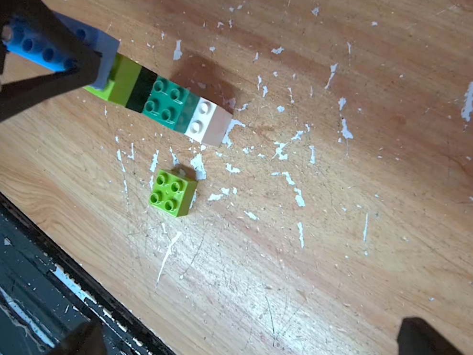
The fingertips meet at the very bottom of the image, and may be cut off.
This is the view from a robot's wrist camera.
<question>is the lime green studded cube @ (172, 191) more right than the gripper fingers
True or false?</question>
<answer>False.</answer>
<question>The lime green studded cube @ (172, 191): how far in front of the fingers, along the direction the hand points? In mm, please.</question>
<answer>176 millimetres.</answer>
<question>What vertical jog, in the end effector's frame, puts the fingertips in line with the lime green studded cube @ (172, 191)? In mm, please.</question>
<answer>66 millimetres down.</answer>
